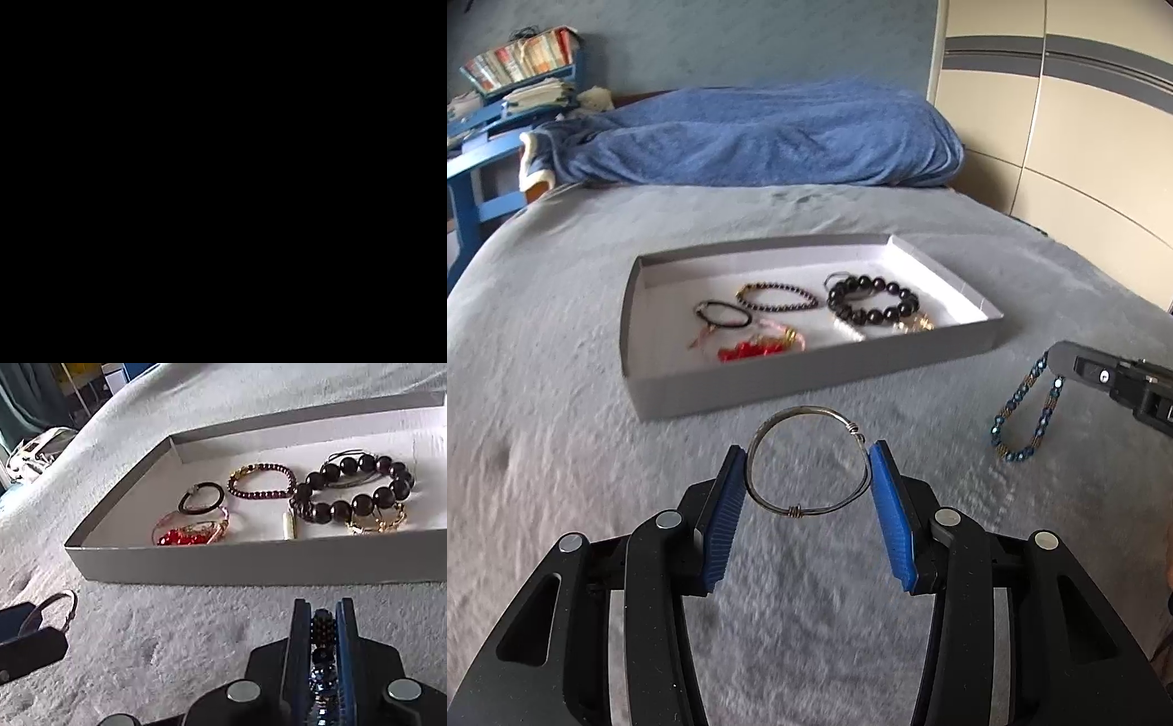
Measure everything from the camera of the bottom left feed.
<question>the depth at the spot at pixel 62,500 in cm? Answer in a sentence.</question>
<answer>Seen from the camera, the spot at pixel 62,500 lies at a depth of 49.7 cm.</answer>
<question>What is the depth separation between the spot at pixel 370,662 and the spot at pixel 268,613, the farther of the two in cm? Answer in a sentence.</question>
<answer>Compared with the spot at pixel 370,662, the spot at pixel 268,613 is farther from the lens by 14.3 cm.</answer>
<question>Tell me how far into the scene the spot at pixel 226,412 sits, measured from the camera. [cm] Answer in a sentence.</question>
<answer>Along the camera's viewing axis, the spot at pixel 226,412 is 55.1 cm out.</answer>
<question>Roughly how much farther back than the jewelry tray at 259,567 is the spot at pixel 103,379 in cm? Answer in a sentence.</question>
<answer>The spot at pixel 103,379 is more remote from the camera than the jewelry tray at 259,567 by 194.1 cm.</answer>
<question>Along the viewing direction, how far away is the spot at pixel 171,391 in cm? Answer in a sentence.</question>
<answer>Looking through the camera, the spot at pixel 171,391 is about 74.7 cm away.</answer>
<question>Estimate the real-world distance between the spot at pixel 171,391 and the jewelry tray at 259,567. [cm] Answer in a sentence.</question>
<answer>The actual distance between the spot at pixel 171,391 and the jewelry tray at 259,567 is close to 61.1 cm.</answer>
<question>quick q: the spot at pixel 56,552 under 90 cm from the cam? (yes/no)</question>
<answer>yes</answer>
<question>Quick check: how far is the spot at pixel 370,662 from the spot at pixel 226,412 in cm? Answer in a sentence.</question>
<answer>The estimated distance from the spot at pixel 226,412 to the spot at pixel 370,662 is 51.1 cm.</answer>
